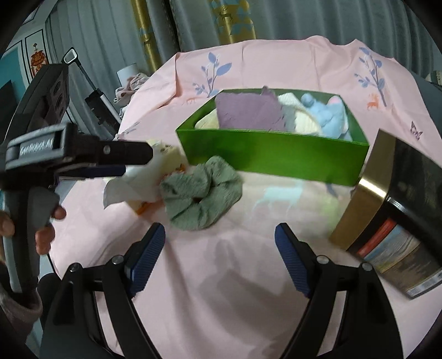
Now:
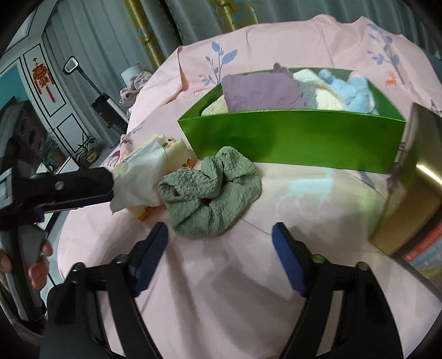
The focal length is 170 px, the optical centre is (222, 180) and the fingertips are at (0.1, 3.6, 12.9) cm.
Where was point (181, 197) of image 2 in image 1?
[178, 195]
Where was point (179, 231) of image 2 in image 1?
[174, 222]
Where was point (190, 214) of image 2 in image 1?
[184, 210]
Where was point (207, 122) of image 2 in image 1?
[200, 134]
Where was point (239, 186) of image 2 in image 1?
[223, 190]
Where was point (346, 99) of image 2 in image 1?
[321, 122]
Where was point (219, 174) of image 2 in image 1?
[209, 179]
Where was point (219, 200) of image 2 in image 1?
[207, 200]
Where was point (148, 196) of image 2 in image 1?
[146, 193]
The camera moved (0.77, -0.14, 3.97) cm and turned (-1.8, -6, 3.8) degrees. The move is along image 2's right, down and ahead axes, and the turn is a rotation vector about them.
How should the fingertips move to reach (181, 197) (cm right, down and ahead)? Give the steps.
Match in image 1: (178, 195)
Lens distortion: too large to triangulate
Depth by eye ≈ 14.5 cm
Right of the camera = (x − centre x) × depth / focal length = (181 − 222) × 14.5 / 170 = -3.5 cm
Down from the camera = (y − centre y) × depth / focal length = (197 − 180) × 14.5 / 170 = 1.4 cm
Offset = (right, down, depth) − fingertips = (-3.5, 1.4, 14.5) − (0.1, 3.6, 12.9) = (-3.6, -2.2, 1.6) cm
Between the fingers? no
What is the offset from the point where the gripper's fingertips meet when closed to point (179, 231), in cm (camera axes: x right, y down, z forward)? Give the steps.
Match in image 1: (174, 222)
Lens distortion: small
With the camera's turn undone = (174, 222) rotated by (1.8, 6, -3.8) degrees = (196, 218)
Parallax in x = 196 − 179 = 17 px
Pixels from centre = 196 − 222 = -26 px
Depth = (focal length × move right − pixels from centre × move ahead) / parallax = (170 × 0.77 − (-26) × 3.97) / 17 = (130.9 − (-103.22)) / 17 = 234.12 / 17 = 13.8 cm
Right of the camera ≈ -3.6 cm
Down from the camera ≈ 4.3 cm
Offset = (right, down, depth) − fingertips = (-3.6, 4.3, 13.8) − (0.1, 3.6, 12.9) = (-3.7, 0.7, 0.9) cm
Between the fingers? maybe
